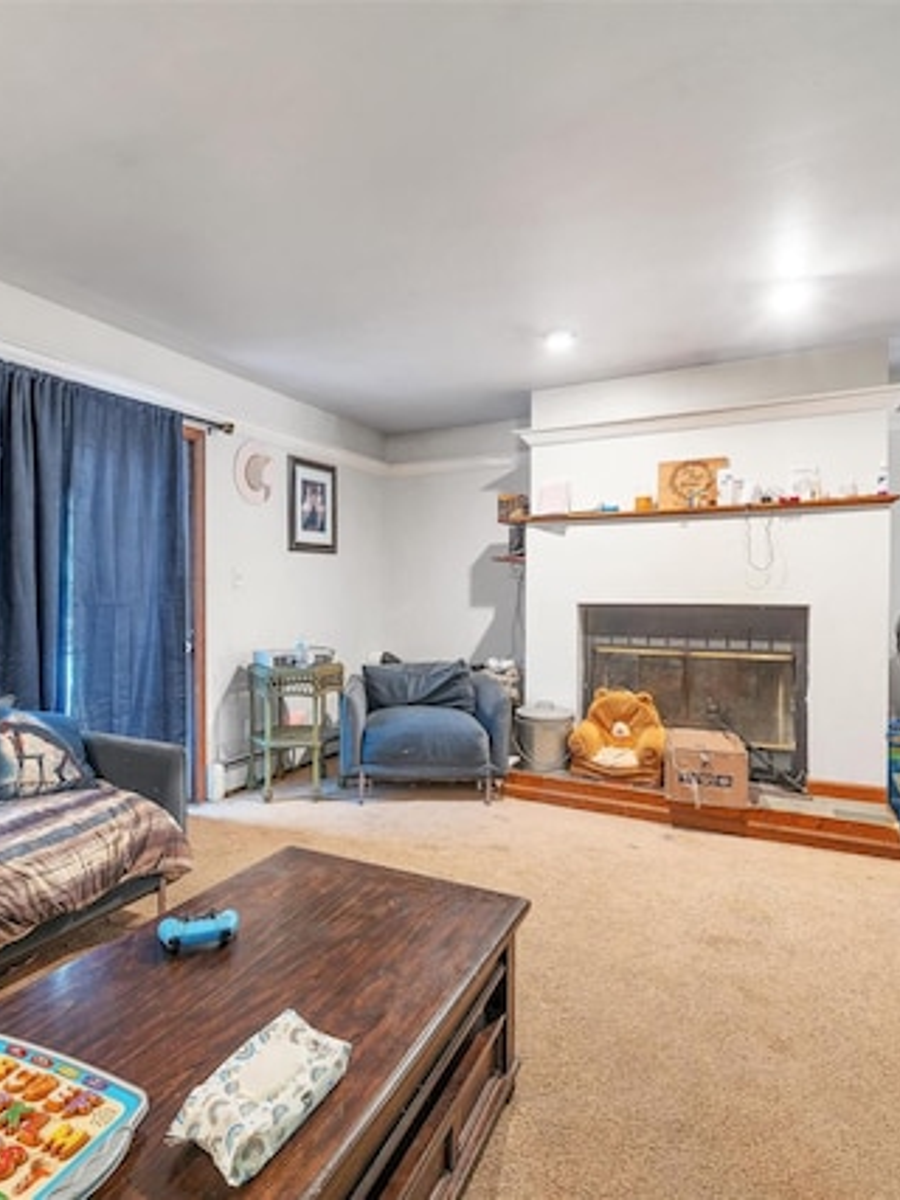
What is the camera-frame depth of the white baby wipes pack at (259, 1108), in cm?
94.9
